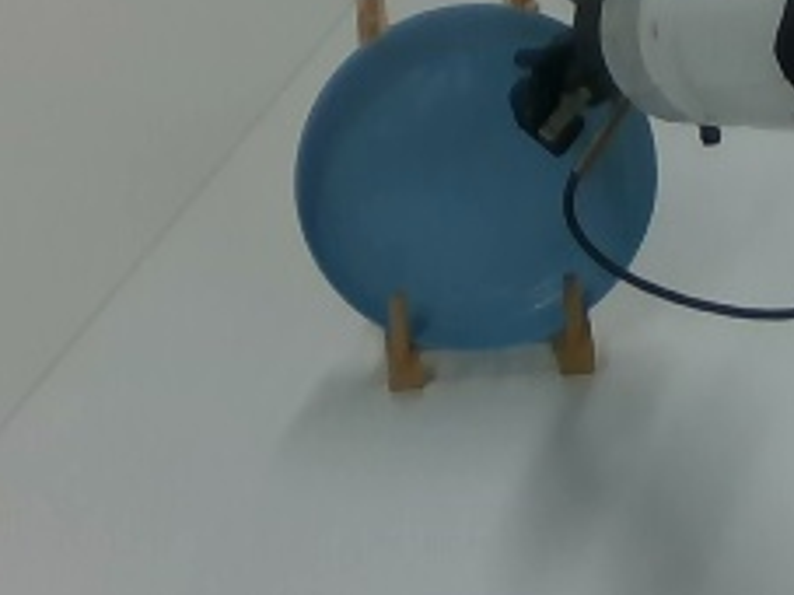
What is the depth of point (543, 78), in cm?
107.7
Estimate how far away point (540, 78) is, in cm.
107.6
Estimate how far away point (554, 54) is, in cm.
105.1
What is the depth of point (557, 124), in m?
1.029
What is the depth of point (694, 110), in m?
0.901
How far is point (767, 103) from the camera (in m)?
0.821
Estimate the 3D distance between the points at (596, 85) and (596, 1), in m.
0.046
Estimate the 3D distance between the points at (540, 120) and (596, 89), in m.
0.038
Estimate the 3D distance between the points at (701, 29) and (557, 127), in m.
0.199
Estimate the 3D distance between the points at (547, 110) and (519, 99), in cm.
2.6
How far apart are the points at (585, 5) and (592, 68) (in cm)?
2.9
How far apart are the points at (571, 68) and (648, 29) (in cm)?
13.6
